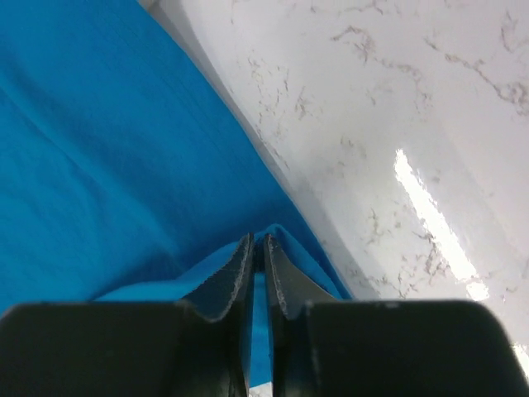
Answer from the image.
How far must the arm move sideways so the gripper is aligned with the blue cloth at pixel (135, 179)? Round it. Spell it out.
Left: eight centimetres.
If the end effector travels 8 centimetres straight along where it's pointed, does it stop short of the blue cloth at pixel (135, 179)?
No.
